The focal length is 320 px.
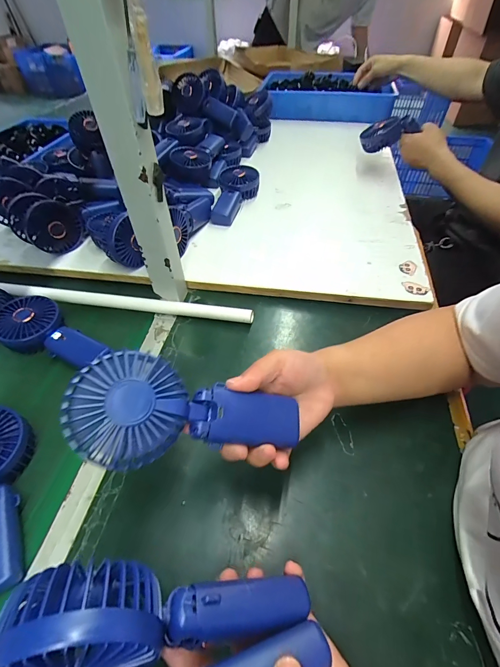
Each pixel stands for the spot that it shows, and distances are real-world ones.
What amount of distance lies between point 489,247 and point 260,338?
2.094ft

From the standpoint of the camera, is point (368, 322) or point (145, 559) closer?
point (145, 559)

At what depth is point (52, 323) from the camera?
464 mm

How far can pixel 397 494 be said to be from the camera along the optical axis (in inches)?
13.36

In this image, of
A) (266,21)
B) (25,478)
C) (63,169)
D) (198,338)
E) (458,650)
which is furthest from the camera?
(266,21)

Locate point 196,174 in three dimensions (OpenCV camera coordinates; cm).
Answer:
(-11.2, -33.5, 67.0)

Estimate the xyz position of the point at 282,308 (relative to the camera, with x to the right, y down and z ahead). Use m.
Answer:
(0.053, -0.040, 0.513)

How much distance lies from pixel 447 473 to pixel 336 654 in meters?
0.21

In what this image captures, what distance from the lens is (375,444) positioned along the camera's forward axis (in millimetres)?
374

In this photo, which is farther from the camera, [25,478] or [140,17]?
[25,478]

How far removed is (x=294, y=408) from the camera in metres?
0.29

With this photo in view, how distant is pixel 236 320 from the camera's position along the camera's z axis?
477 mm

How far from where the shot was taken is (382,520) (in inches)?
12.67

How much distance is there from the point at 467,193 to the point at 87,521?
839 millimetres

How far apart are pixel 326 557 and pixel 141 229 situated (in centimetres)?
41.4

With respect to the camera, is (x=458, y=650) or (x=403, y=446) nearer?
(x=458, y=650)

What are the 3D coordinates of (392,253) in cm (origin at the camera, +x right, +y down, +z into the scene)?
(24.9, -14.1, 55.7)

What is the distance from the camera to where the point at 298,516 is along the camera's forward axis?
1.058 ft

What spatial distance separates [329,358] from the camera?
31.2 centimetres

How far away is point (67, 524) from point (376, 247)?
592 mm

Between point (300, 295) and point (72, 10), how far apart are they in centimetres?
39.1

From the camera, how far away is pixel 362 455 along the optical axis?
0.36m

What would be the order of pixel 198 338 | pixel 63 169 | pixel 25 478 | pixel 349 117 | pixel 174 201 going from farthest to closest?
pixel 349 117 > pixel 63 169 > pixel 174 201 > pixel 198 338 > pixel 25 478
